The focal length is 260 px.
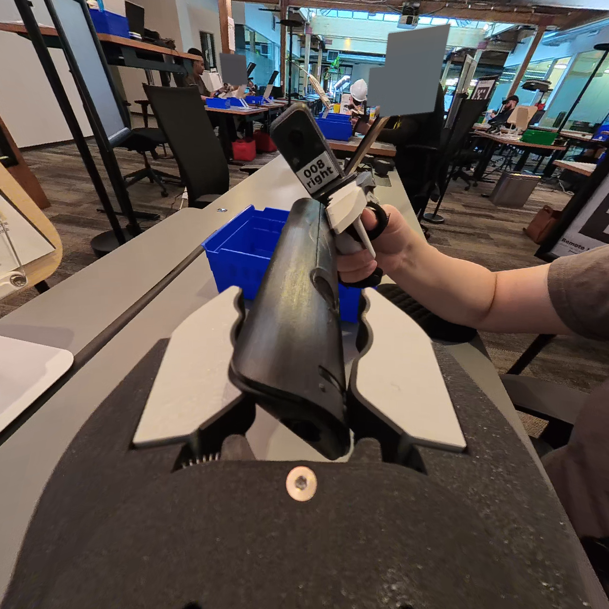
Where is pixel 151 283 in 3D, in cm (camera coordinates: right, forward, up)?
(-29.1, 48.5, 4.0)

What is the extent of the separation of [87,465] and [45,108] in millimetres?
5913

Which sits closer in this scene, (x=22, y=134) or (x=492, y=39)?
(x=22, y=134)

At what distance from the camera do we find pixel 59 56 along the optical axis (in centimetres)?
349.0

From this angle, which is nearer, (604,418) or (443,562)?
(443,562)

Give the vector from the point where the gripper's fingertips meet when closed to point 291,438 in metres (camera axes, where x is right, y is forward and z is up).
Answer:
(-0.014, 0.146, -0.160)

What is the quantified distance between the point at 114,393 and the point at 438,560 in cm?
8.1

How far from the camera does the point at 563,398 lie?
1.620 ft

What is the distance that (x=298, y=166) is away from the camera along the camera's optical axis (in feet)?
0.908

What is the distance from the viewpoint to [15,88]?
10.847 feet

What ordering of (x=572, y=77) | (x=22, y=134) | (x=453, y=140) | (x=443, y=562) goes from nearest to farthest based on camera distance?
(x=443, y=562) → (x=453, y=140) → (x=22, y=134) → (x=572, y=77)

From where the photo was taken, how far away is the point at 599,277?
0.295 m

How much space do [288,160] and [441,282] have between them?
247 mm

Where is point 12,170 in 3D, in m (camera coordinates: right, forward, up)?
(-2.296, 2.012, 1.055)

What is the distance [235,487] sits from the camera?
0.049 meters

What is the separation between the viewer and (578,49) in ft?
15.272

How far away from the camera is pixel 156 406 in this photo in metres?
0.067

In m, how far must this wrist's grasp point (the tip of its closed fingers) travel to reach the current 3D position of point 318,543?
0.113

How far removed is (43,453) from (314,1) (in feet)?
24.576

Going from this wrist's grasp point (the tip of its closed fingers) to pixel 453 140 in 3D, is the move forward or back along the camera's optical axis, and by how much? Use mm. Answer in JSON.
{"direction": "forward", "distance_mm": 1571}

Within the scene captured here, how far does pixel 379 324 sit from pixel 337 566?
0.238 feet

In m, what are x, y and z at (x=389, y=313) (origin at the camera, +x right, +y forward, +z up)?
(0.035, 0.106, -0.004)

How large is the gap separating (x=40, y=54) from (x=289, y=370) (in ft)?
6.696

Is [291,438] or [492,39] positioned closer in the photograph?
[291,438]

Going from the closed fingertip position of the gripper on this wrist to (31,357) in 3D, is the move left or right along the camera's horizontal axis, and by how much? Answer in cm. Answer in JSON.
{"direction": "left", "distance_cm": 35.7}

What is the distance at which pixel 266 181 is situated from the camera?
1162 millimetres

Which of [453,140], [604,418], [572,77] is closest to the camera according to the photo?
[604,418]
